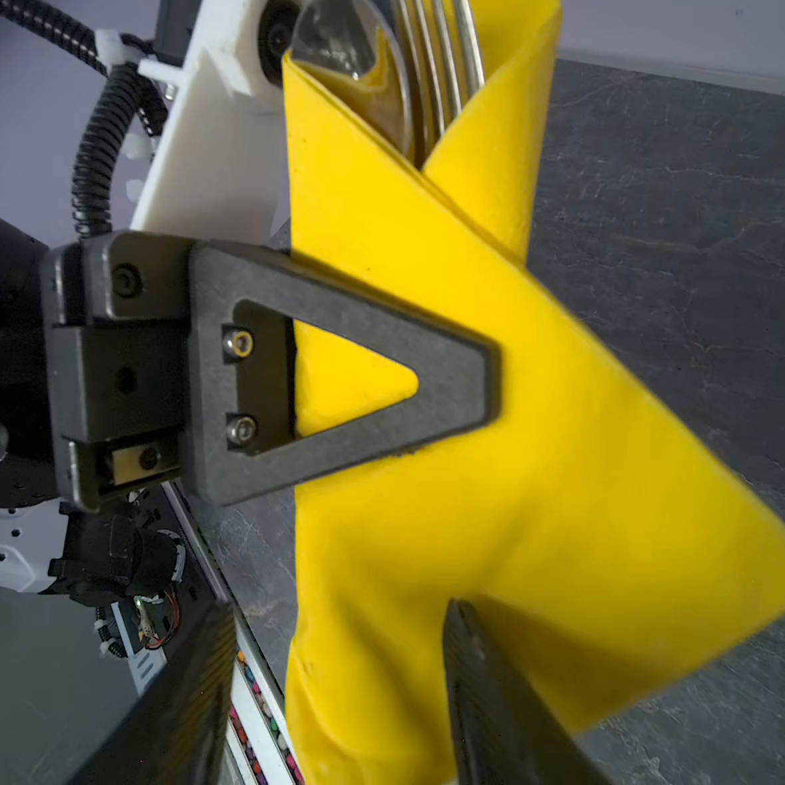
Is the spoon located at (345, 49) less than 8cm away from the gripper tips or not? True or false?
false

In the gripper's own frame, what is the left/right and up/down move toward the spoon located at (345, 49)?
right: 0.3cm, up: 10.2cm

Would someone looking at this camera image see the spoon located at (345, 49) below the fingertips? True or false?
false

